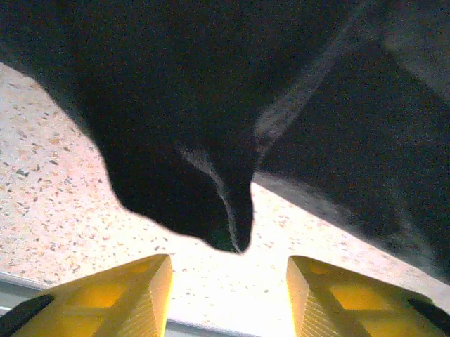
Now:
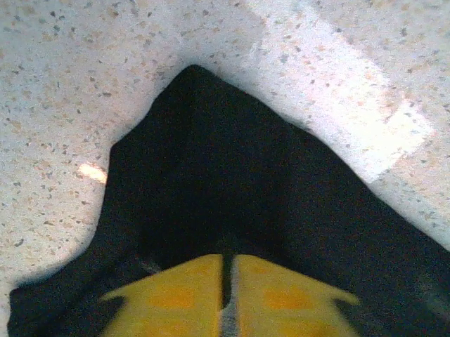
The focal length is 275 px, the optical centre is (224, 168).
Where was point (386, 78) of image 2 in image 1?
out of view
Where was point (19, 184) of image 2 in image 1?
out of view
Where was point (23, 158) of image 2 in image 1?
out of view
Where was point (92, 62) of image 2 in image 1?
out of view
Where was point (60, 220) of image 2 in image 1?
out of view
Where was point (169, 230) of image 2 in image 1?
out of view
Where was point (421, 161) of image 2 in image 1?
out of view
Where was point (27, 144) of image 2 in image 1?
out of view
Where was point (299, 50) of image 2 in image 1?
out of view
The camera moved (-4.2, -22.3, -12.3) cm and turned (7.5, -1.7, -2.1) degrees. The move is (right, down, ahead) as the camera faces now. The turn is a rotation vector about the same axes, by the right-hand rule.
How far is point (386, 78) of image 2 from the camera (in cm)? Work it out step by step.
Same point in image 1: out of view, so can't triangulate
Depth ≈ 12.2 cm
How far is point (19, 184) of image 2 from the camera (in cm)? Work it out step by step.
Same point in image 1: out of view, so can't triangulate
Depth ≈ 13.7 cm
